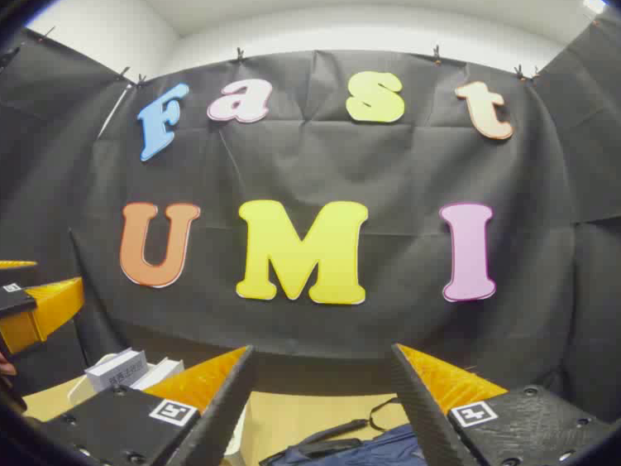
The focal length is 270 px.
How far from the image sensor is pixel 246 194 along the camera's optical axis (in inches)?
31.13

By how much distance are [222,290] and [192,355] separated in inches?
10.61

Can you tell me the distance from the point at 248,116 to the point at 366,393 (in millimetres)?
1075

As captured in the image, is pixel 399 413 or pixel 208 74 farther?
pixel 208 74

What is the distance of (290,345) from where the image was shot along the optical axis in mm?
693

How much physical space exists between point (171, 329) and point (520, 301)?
107.5 centimetres

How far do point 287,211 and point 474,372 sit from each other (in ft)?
2.67

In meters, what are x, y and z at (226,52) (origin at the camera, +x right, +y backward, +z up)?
(-0.375, -0.912, 0.910)

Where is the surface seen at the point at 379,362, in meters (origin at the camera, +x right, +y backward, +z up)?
(0.191, -0.657, -0.403)

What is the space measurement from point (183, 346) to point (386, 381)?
62.6 centimetres

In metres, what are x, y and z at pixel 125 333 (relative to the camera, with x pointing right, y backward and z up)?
(-0.608, -0.673, -0.354)

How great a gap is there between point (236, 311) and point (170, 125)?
0.77m

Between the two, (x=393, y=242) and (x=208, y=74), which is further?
(x=208, y=74)

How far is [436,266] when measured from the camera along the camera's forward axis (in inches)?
26.46

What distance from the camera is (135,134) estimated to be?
0.85 meters

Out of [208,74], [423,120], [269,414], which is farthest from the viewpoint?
[208,74]

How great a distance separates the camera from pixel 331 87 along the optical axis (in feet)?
2.75

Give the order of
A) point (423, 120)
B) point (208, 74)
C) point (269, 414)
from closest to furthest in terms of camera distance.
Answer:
1. point (269, 414)
2. point (423, 120)
3. point (208, 74)

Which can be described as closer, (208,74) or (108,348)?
(108,348)

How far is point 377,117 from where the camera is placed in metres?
0.79

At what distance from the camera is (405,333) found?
65.7 cm

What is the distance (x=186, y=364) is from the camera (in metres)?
0.70

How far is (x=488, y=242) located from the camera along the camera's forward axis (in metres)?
0.67
